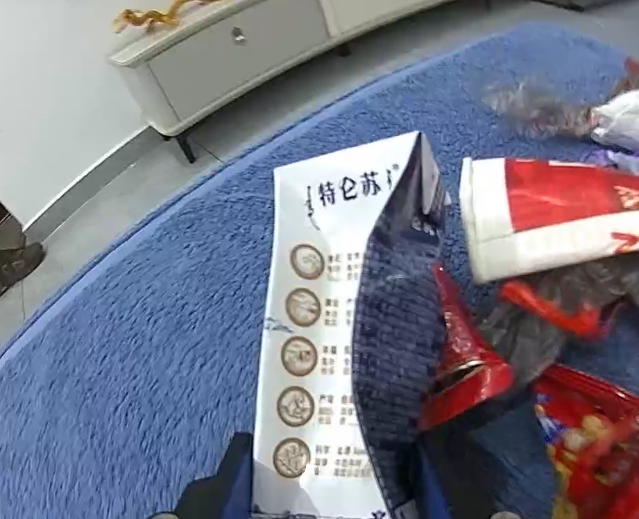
Of the red snack wrapper located at (620, 454) and the spot at (499, 411), the one farther from the camera is the spot at (499, 411).
Of the spot at (377, 463) and the spot at (38, 431), the one sitting further away is the spot at (38, 431).
The depth of the spot at (75, 378) is 8 inches.
The spot at (417, 433) appears at a camera distance of 4 inches.
Measured from the camera, the spot at (586, 499) is 3 inches away.
Measured point to point, the spot at (586, 499) and the spot at (38, 431) are 10 inches apart.
